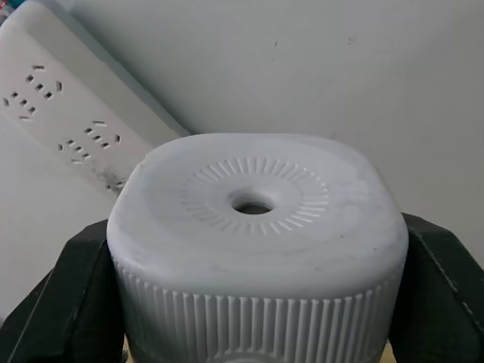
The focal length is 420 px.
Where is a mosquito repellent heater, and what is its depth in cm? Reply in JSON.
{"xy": [259, 244], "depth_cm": 7.0}
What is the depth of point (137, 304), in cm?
7.2
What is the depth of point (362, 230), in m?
0.07
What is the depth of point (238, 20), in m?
0.20
